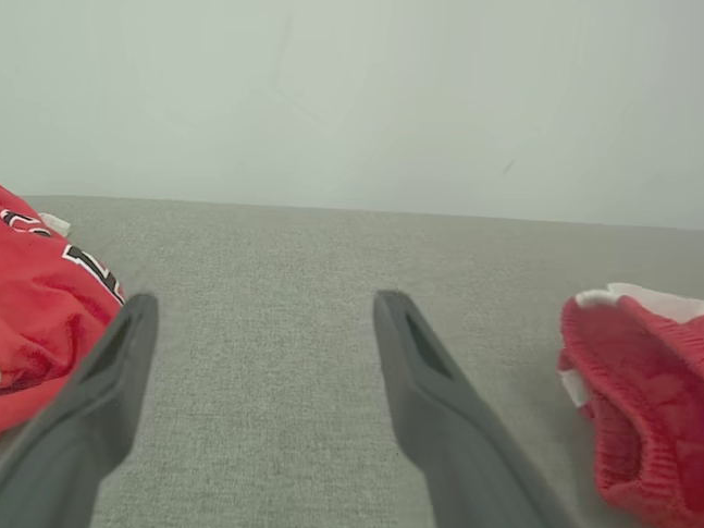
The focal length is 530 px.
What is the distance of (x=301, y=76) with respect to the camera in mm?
569

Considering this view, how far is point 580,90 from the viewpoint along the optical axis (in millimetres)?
620

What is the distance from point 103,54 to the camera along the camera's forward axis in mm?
526

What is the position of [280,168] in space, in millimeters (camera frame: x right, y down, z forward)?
(-84, -111, 609)

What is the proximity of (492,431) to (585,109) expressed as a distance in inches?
24.71

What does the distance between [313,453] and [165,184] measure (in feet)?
1.512

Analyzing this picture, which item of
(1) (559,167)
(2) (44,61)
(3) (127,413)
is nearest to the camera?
(3) (127,413)

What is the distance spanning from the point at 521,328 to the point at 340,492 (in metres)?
0.158

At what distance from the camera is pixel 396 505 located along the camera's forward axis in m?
0.207

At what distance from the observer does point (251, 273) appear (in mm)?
334

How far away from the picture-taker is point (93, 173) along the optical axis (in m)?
0.577

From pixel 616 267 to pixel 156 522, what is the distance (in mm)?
360

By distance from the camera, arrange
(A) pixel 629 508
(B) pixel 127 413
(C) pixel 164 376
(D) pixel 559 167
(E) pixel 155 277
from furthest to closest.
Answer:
(D) pixel 559 167
(E) pixel 155 277
(C) pixel 164 376
(A) pixel 629 508
(B) pixel 127 413

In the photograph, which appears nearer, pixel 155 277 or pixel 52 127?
pixel 155 277

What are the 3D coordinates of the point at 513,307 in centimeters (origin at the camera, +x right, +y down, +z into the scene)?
(9.6, 2.7, 33.8)

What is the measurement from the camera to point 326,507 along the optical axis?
201 millimetres

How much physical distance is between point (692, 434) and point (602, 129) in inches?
19.88

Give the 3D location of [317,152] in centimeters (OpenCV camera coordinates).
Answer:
(-4.1, -12.6, 60.7)

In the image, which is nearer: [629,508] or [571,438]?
[629,508]

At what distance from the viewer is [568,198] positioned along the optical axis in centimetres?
67.7

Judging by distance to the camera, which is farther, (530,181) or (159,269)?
(530,181)

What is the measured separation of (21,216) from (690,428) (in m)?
0.342

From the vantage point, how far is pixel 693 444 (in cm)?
20.8
